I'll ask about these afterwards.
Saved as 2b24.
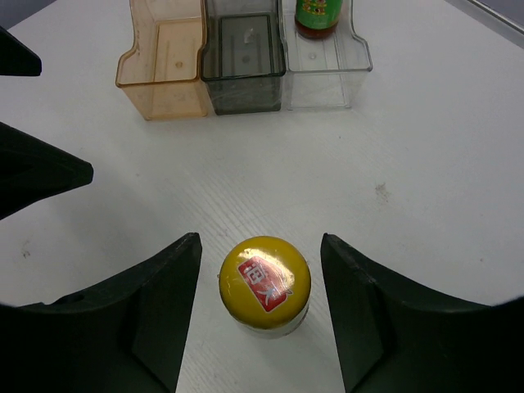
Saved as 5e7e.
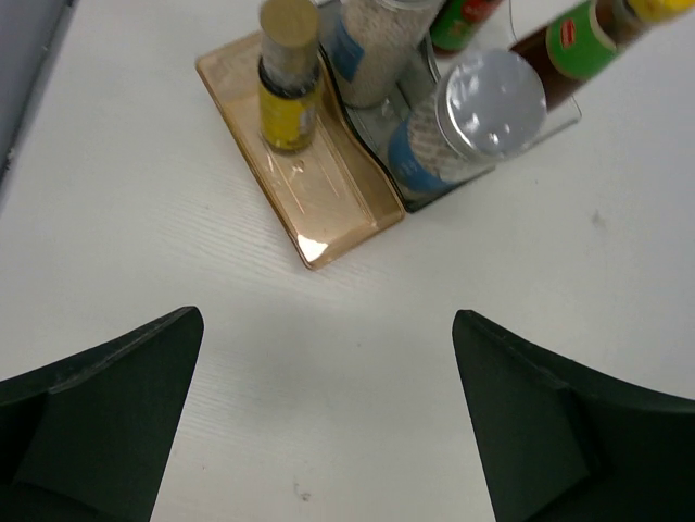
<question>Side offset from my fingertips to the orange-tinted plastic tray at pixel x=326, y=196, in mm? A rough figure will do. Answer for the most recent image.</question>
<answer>9mm to the left</answer>
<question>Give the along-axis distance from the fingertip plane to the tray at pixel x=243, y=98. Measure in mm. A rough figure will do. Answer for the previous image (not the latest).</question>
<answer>207mm</answer>
